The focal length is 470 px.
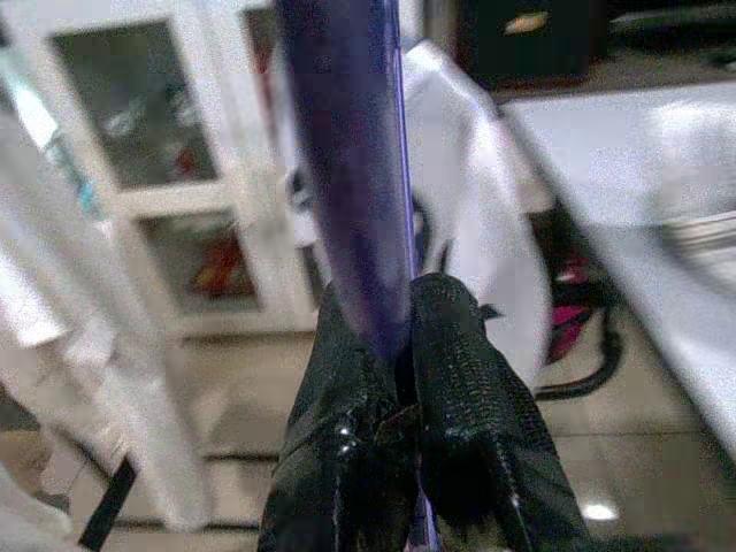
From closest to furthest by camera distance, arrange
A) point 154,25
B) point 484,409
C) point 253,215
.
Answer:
point 484,409 < point 154,25 < point 253,215

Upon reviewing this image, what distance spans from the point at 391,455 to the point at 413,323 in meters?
0.02

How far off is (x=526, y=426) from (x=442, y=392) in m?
0.01

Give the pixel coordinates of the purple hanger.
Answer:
[344,160]

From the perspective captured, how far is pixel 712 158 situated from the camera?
22.4cm

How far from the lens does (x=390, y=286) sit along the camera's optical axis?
0.234 feet

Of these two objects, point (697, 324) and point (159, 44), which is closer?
point (697, 324)

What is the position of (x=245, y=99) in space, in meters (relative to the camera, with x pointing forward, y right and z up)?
(0.890, -0.233, 0.331)

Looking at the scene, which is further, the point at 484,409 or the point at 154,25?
the point at 154,25

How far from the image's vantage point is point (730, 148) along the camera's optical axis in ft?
0.72

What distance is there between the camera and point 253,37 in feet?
2.69

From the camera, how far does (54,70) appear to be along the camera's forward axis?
903mm

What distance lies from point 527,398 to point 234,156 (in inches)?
38.80

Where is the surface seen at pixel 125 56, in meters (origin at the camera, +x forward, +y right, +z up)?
(0.874, -0.455, 0.406)

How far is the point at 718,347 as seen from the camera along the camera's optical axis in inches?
8.46

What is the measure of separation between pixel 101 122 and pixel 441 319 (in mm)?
1102

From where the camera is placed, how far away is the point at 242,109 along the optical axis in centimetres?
90.4

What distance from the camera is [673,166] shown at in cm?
23.6
